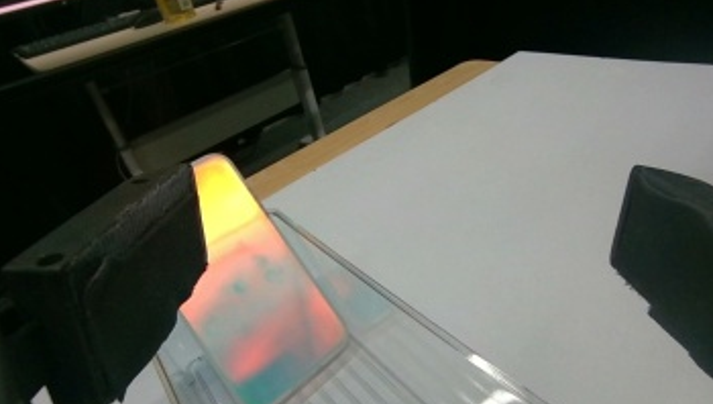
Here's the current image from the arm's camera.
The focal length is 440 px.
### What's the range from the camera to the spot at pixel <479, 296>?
28.5 cm

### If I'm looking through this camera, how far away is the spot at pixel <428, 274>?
31.3 cm

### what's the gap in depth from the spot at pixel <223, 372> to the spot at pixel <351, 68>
233.2 cm

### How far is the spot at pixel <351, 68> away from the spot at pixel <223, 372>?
248.8 cm

